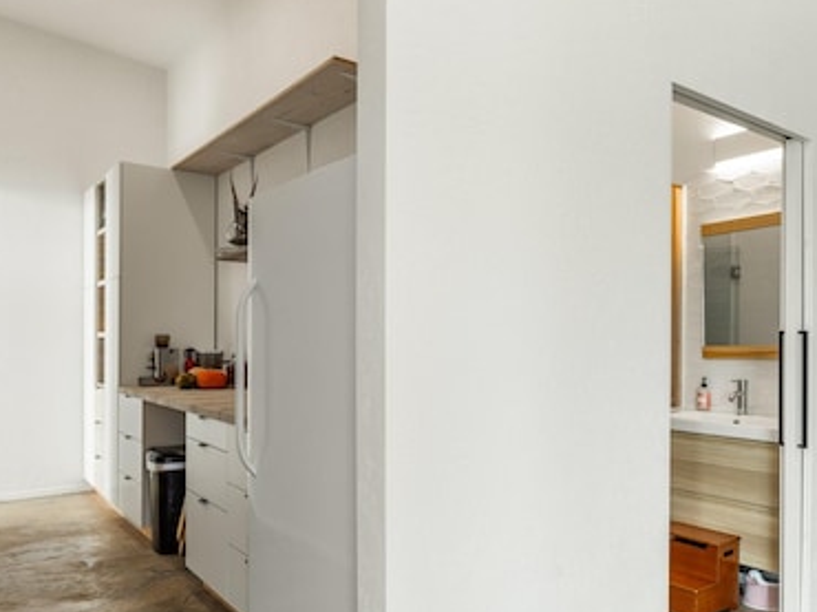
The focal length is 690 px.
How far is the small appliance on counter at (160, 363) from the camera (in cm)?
472.3
